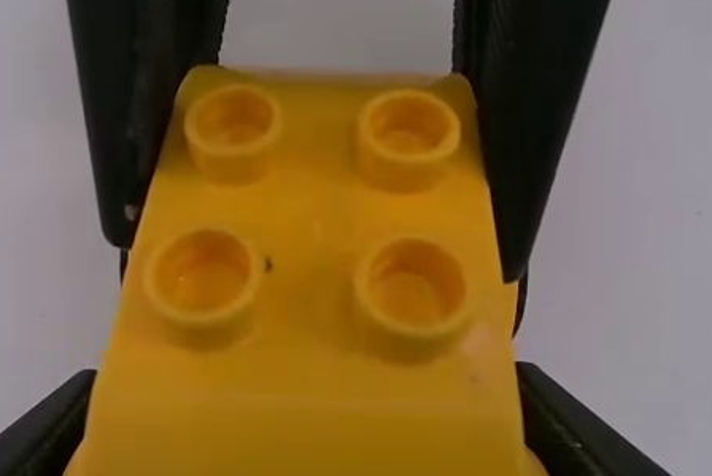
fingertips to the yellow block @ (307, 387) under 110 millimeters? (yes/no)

yes

